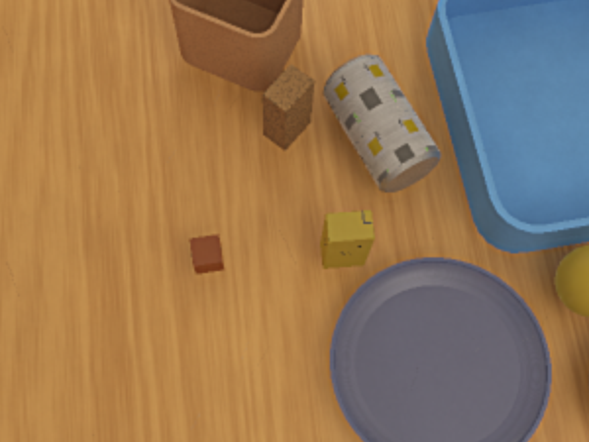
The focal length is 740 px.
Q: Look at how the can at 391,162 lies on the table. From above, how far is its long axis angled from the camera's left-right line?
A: Approx. 62 deg.
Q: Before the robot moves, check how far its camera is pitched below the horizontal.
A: Approx. 70 deg.
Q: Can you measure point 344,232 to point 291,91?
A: Approx. 5.6 inches.
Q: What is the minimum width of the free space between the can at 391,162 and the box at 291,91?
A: Approx. 0.7 inches.
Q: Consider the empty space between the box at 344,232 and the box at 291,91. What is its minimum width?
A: Approx. 4.1 inches.
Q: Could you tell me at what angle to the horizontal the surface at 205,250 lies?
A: Approx. 0 deg.
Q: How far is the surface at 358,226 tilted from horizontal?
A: Approx. 0 deg.
